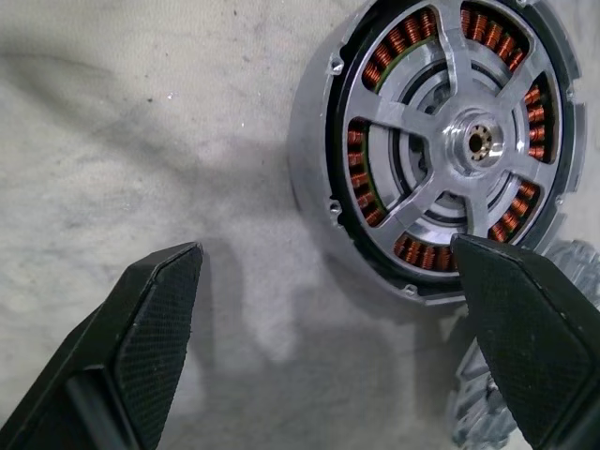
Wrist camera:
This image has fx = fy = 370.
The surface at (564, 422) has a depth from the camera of 2.4 inches.
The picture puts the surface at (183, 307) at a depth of 3.4 inches.
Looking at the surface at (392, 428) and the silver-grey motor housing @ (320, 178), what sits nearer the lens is the silver-grey motor housing @ (320, 178).
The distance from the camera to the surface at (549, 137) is 5.1 inches.
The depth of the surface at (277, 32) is 4.7 inches.
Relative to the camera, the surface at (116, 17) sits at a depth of 4.1 inches.
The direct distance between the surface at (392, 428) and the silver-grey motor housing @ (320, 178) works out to 4.6 inches.
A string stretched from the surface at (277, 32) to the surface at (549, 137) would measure 4.0 inches.
